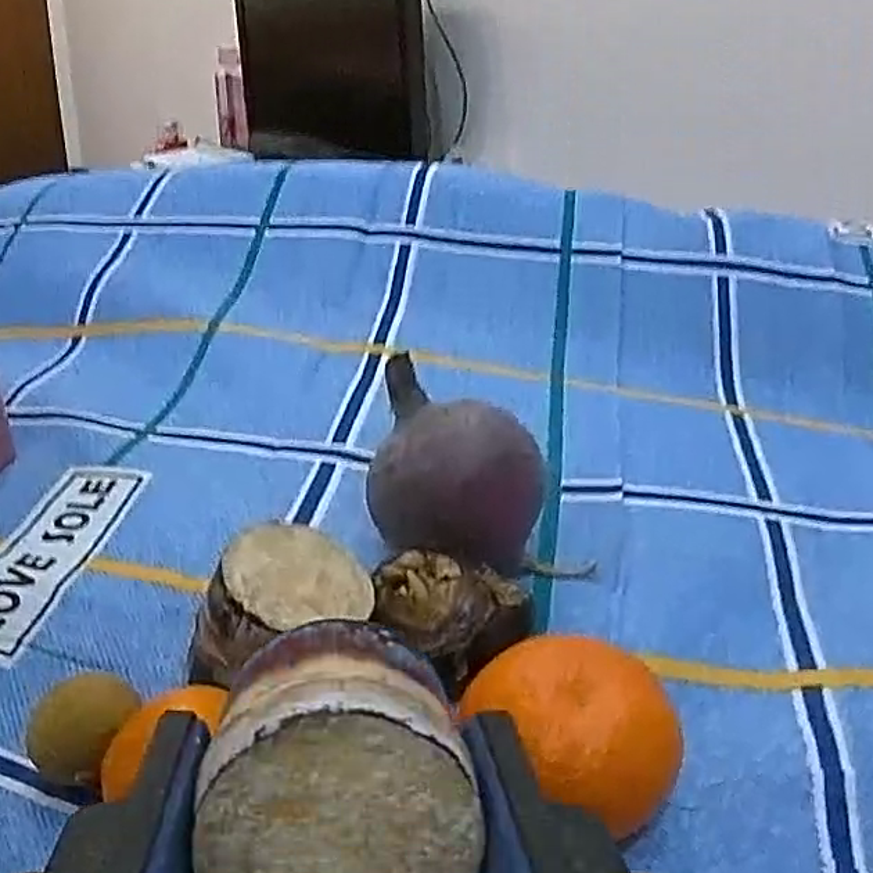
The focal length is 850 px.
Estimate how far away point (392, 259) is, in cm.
39.7
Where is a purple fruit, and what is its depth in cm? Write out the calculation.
Location: (453, 482)
Edge pixels: (379, 447), (545, 483)
Size in pixels = √((545 − 379)² + (483 − 447)²) = 170 px
Real size ≈ 4.6 cm
Depth = focal length × real size ÷ size in pixels = 850 × 4.6 ÷ 170 = 23.0 cm
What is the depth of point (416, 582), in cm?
20.4
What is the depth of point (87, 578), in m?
0.252
